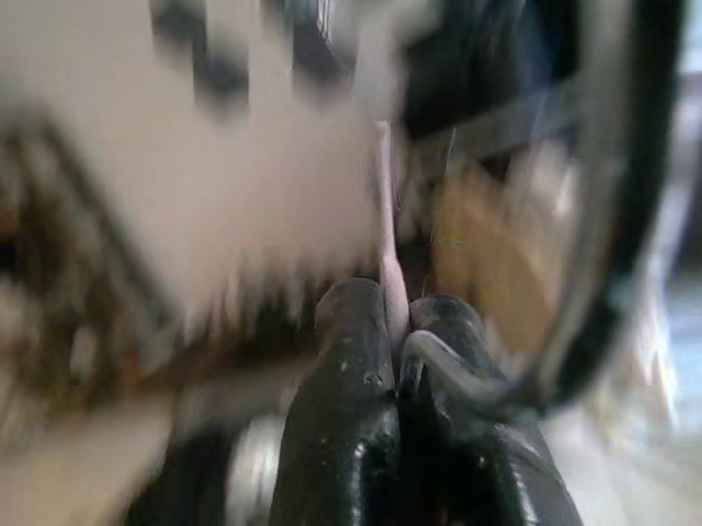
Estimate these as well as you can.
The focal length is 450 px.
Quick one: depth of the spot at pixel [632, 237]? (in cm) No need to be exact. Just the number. 5
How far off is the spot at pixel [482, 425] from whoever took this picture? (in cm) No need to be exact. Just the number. 7
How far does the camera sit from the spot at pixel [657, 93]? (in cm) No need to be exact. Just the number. 5
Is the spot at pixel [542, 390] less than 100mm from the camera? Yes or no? yes
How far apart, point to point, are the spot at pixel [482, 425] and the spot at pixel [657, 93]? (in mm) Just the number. 51
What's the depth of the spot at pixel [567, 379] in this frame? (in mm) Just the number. 62
